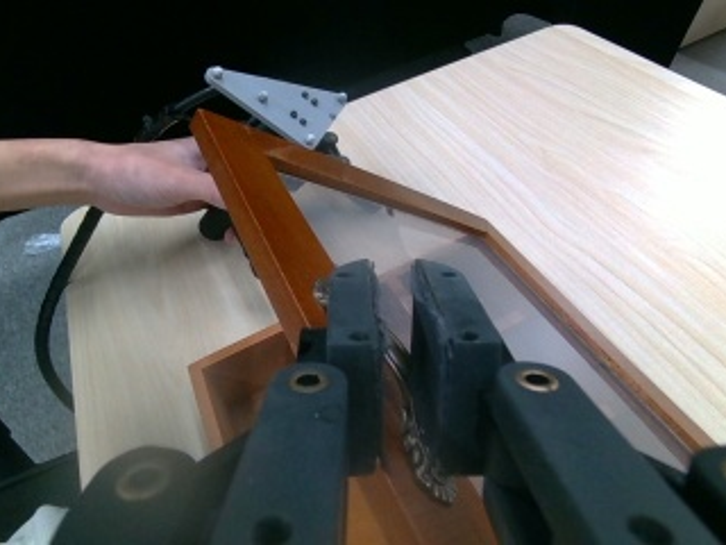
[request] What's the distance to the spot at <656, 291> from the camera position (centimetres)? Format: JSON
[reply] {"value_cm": 33.2}
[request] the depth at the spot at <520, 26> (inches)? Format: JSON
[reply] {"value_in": 66.4}
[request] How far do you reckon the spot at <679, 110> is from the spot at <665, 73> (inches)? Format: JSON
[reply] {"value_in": 2.4}
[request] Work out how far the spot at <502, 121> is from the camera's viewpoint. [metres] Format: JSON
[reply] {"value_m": 0.476}
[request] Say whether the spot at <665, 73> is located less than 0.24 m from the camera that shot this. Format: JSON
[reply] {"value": false}
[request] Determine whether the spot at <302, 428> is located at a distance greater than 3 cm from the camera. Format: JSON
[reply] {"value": true}
